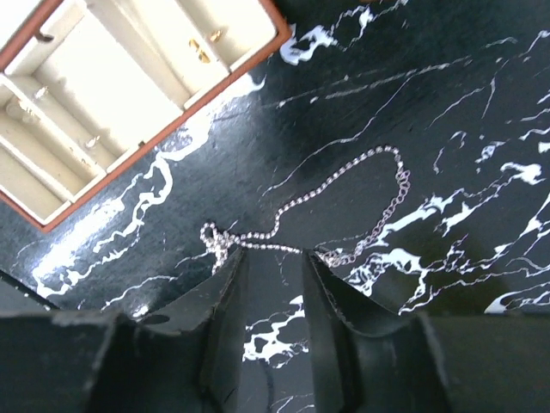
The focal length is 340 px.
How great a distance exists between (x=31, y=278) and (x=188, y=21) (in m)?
0.200

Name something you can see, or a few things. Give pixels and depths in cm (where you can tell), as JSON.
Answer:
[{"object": "marble", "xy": [447, 103], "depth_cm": 15.4}, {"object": "silver chain", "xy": [326, 181]}]

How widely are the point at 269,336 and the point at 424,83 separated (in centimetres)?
18.7

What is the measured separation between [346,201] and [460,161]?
60 mm

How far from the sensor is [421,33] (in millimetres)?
140

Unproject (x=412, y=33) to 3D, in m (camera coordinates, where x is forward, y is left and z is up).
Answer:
(0.141, -0.056, 0.074)

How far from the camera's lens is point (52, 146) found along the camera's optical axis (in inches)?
6.65

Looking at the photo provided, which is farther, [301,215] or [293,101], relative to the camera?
[301,215]

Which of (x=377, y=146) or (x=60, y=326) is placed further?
(x=377, y=146)

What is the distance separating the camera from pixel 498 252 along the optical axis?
195mm

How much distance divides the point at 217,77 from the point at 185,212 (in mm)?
84

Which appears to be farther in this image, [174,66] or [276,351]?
[276,351]

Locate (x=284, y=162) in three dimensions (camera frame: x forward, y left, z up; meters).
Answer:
(0.172, -0.003, 0.024)

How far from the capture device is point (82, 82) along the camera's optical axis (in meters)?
0.152

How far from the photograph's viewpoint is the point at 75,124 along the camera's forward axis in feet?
0.517

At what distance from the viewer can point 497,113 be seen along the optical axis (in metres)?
0.155

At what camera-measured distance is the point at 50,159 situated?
16.5cm

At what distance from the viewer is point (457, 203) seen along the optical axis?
0.591 ft
